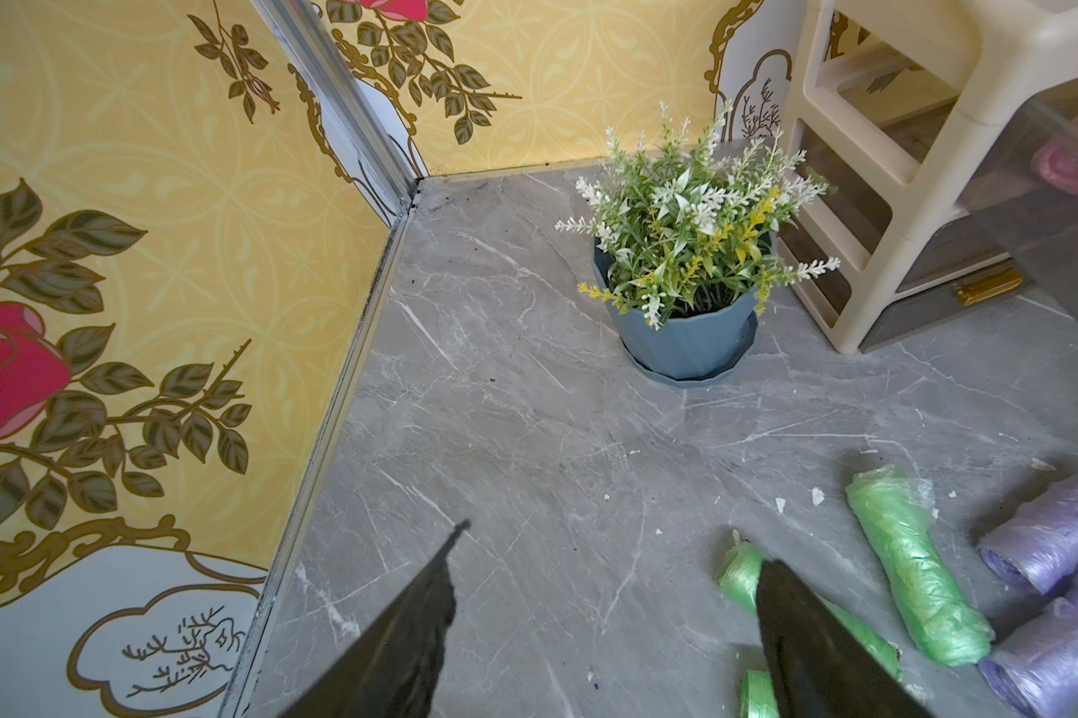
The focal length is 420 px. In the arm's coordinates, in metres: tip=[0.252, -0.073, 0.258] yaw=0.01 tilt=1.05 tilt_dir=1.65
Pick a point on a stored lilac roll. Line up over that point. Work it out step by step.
Stored lilac roll: pixel (1062, 525)
Spot straight below the gripper: (641, 619)
Error right in the image ~ 0.274 m
Error up in the image ~ 0.045 m
Image right, in the arm's axes = (cos(yaw), sin(yaw)) = (cos(0.01), sin(0.01)) = (1.000, 0.010)
Image up, in the arm's axes = (-sin(yaw), cos(yaw)) = (-0.010, 1.000)
Move = error right * image right + error up * image up = 0.274 * (1.000, 0.010) + 0.045 * (-0.010, 1.000) = (0.274, 0.048) m
Goal = tip + move = (0.252, -0.073) + (0.274, 0.048) = (0.526, -0.025) m
Distance to move = sqrt(0.274**2 + 0.048**2) = 0.278 m
Already lined up (within 0.02 m)? 0.278 >= 0.02, so no
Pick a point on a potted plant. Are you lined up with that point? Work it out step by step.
Potted plant: pixel (658, 280)
Spot straight below the gripper: (641, 619)
Error right in the image ~ 0.026 m
Error up in the image ~ 0.158 m
Image right, in the arm's axes = (cos(yaw), sin(yaw)) = (cos(0.01), sin(0.01)) = (1.000, 0.010)
Image up, in the arm's axes = (-sin(yaw), cos(yaw)) = (-0.010, 1.000)
Move = error right * image right + error up * image up = 0.026 * (1.000, 0.010) + 0.158 * (-0.010, 1.000) = (0.024, 0.158) m
Goal = tip + move = (0.252, -0.073) + (0.024, 0.158) = (0.276, 0.085) m
Distance to move = sqrt(0.024**2 + 0.158**2) = 0.160 m
Lined up (within 0.02 m)? 0.160 >= 0.02, so no
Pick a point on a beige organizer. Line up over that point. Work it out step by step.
Beige organizer: pixel (1004, 43)
Spot straight below the gripper: (641, 619)
Error right in the image ~ 0.176 m
Error up in the image ~ 0.188 m
Image right, in the arm's axes = (cos(yaw), sin(yaw)) = (cos(0.01), sin(0.01)) = (1.000, 0.010)
Image up, in the arm's axes = (-sin(yaw), cos(yaw)) = (-0.010, 1.000)
Move = error right * image right + error up * image up = 0.176 * (1.000, 0.010) + 0.188 * (-0.010, 1.000) = (0.174, 0.190) m
Goal = tip + move = (0.252, -0.073) + (0.174, 0.190) = (0.426, 0.117) m
Distance to move = sqrt(0.174**2 + 0.190**2) = 0.258 m
Already lined up (within 0.02 m)? 0.258 >= 0.02, so no
